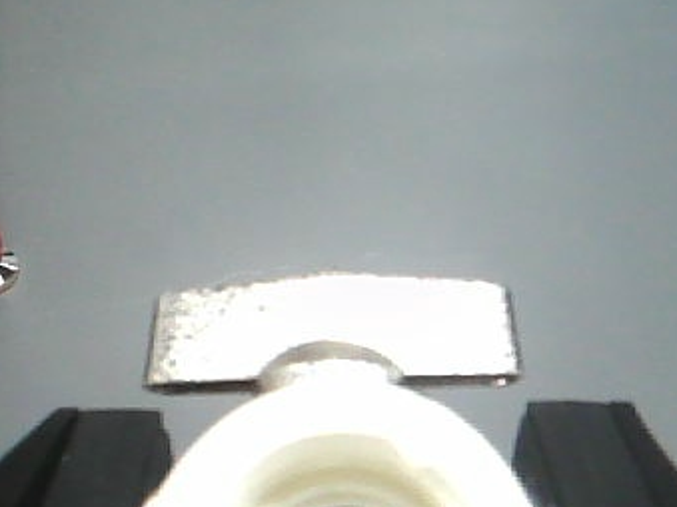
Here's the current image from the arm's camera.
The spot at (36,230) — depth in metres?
About 1.48 m

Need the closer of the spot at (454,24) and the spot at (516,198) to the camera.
The spot at (516,198)

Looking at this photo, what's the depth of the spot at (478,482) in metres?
About 0.12 m

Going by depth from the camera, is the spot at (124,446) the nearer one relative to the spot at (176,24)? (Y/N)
Y

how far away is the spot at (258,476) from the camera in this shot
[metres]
About 0.12 m

